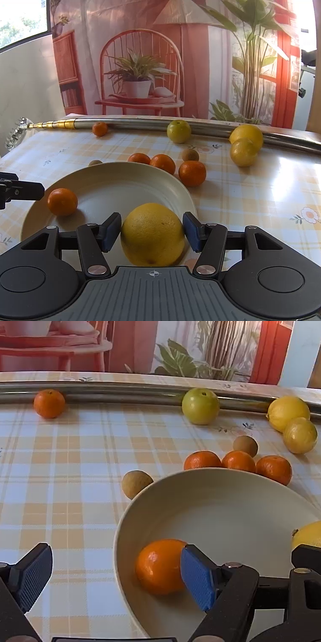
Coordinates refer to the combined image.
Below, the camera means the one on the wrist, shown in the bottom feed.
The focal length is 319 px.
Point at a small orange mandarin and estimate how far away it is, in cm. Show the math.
Pixel: (159, 566)
Edge pixels: (159, 596), (161, 539)
Size in the image = √((161 − 159)² + (596 − 539)²) = 57 px
Physical size ≈ 3.6 cm
Depth = focal length × physical size ÷ size in the image = 319 × 3.6 ÷ 57 = 20.1 cm
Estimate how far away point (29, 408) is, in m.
0.390
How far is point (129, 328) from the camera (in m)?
0.749
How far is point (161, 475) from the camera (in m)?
0.307
